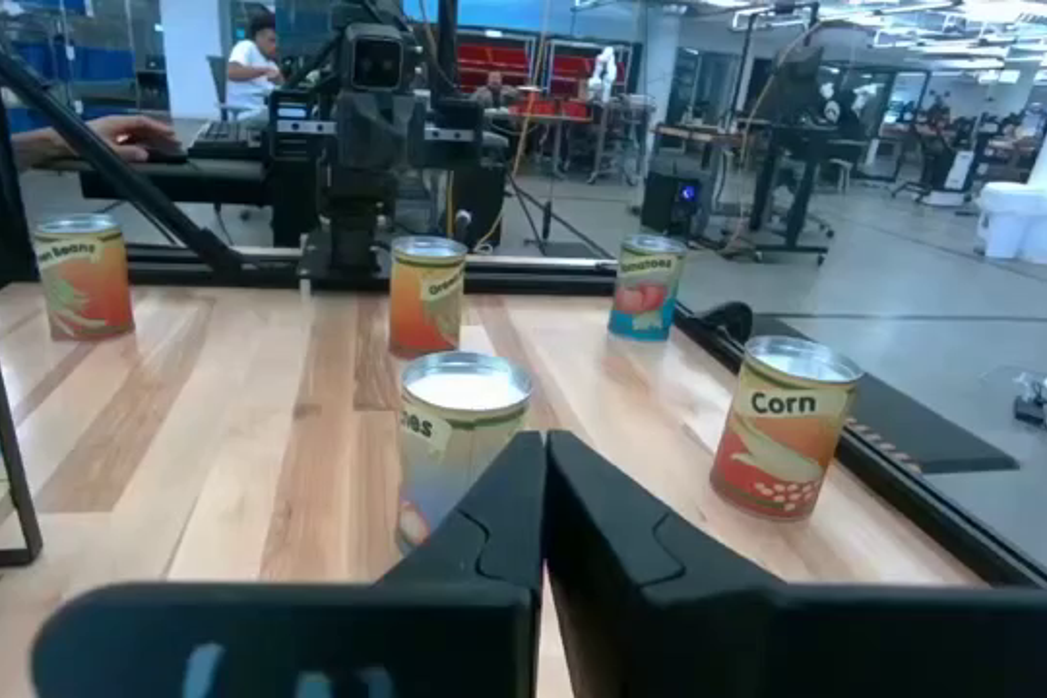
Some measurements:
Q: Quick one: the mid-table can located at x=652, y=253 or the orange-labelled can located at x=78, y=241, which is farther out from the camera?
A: the mid-table can
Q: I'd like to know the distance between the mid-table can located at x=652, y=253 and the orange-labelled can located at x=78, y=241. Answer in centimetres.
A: approximately 51.7cm
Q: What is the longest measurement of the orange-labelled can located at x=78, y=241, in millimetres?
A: approximately 108mm
